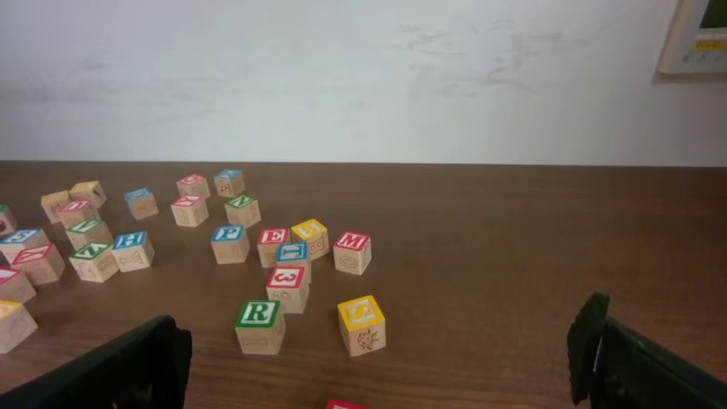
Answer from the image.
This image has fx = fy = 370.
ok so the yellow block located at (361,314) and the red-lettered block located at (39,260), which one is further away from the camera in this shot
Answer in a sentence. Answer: That's the red-lettered block.
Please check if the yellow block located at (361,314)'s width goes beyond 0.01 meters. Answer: yep
